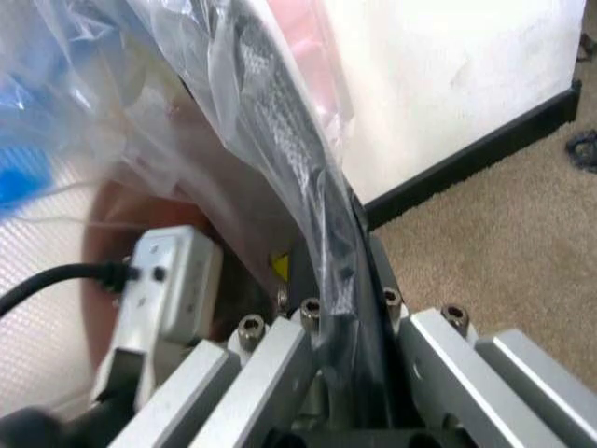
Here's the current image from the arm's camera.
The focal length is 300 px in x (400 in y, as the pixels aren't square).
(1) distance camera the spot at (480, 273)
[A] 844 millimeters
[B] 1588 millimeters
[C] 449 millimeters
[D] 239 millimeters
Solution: C
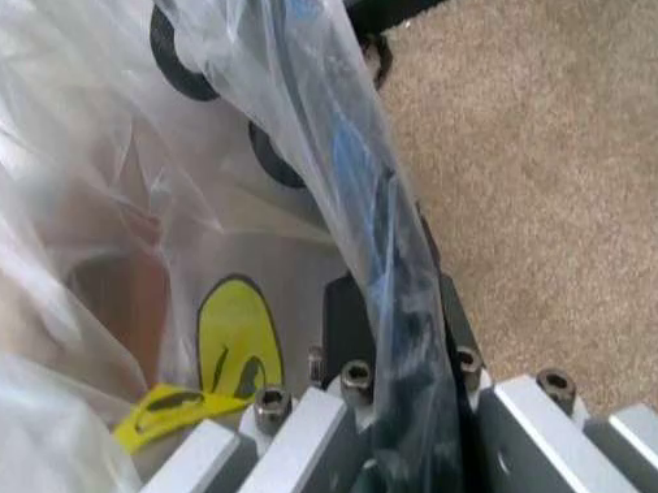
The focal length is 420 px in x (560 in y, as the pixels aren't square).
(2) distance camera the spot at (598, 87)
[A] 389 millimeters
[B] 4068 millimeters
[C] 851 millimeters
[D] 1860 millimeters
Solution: A
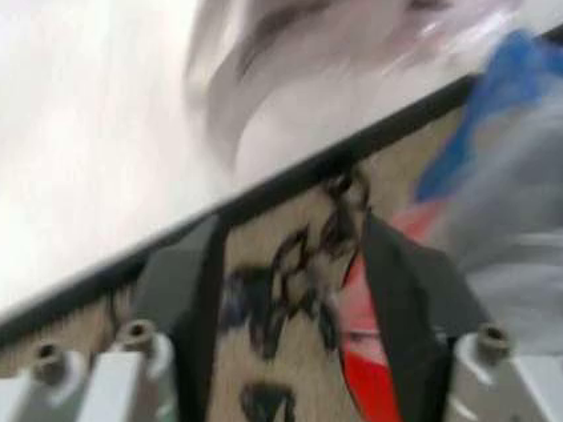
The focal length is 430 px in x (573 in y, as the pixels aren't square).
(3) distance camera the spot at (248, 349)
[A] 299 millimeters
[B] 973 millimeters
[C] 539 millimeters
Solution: C
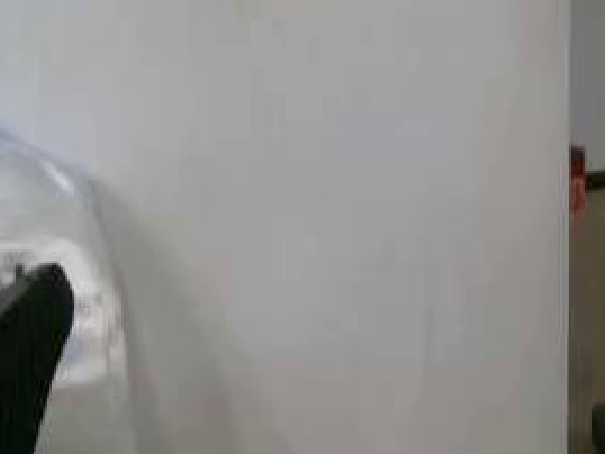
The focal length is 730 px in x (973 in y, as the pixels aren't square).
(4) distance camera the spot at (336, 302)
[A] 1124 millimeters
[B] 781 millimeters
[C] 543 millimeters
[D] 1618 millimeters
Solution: C
